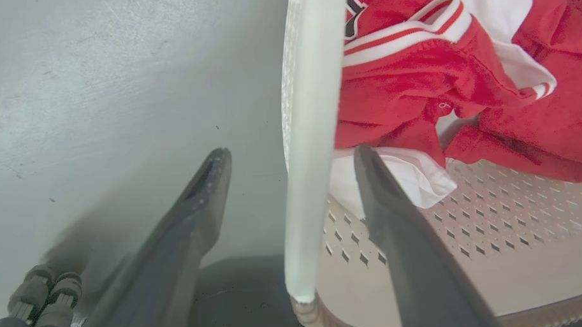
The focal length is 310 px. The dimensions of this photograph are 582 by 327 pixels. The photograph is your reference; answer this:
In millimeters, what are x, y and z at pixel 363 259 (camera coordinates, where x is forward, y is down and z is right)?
(231, 70, 53)

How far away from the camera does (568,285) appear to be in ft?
0.740

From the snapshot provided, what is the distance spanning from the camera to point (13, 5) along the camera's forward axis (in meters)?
0.223

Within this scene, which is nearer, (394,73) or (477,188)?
(394,73)

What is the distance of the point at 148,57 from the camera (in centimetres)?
25.4

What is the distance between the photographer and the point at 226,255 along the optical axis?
0.369 meters

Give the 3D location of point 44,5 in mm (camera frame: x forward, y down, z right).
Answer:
(226, -120, -188)

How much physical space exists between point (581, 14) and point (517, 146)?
0.120 metres

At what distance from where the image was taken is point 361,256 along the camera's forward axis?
0.232 meters

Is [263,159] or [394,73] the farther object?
[263,159]

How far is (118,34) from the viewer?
243 mm

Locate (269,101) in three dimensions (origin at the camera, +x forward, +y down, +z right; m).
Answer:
(0.284, -0.057, -0.019)

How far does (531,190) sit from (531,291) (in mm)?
107

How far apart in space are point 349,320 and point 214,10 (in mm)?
242

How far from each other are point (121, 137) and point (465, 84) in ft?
0.965

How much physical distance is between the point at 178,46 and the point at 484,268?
30.1 centimetres

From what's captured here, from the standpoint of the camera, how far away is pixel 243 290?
354 millimetres

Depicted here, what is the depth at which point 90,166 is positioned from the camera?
0.961ft

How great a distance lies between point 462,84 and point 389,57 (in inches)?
2.29

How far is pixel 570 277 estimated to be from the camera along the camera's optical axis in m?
0.230
